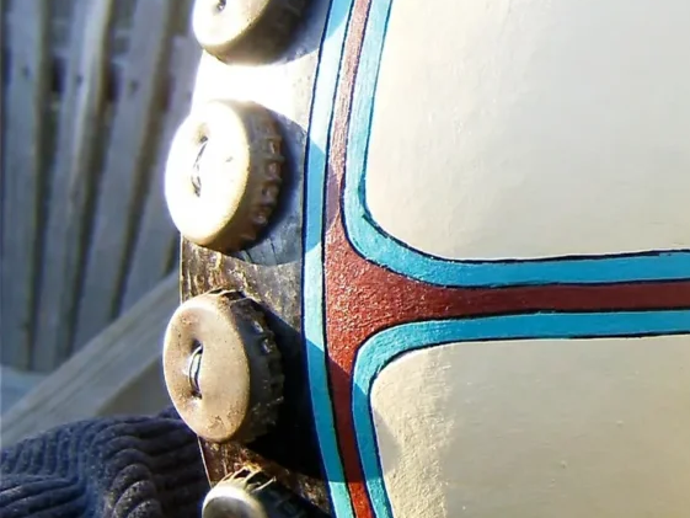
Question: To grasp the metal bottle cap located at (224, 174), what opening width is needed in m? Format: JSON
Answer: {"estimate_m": 0.031}

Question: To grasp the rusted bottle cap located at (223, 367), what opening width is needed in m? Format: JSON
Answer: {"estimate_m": 0.031}

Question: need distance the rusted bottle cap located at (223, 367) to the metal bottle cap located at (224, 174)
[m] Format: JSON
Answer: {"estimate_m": 0.040}

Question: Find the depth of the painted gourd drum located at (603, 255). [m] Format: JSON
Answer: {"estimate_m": 0.476}

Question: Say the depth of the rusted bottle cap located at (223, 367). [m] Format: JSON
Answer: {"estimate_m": 0.497}

